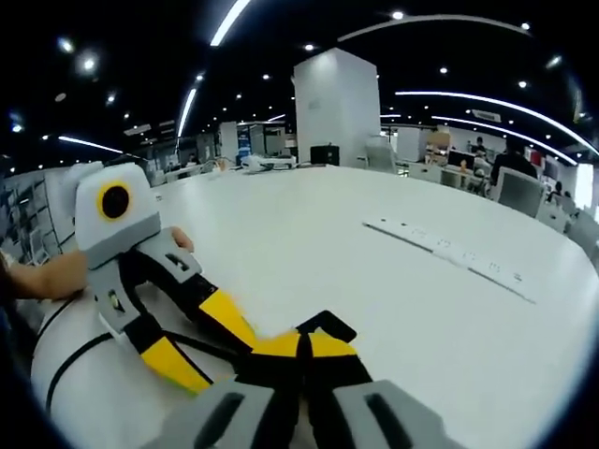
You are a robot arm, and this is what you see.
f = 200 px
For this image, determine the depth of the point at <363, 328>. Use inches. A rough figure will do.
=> Estimated at 5 in.
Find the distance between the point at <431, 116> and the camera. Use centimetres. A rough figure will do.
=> 383 cm, roughly.
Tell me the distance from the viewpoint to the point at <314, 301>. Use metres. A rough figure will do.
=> Roughly 0.16 m from the viewpoint.
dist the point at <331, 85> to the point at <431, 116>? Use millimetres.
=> Best guess: 3822 mm.
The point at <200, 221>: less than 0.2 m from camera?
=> No.
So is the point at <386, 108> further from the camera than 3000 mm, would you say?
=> Yes.
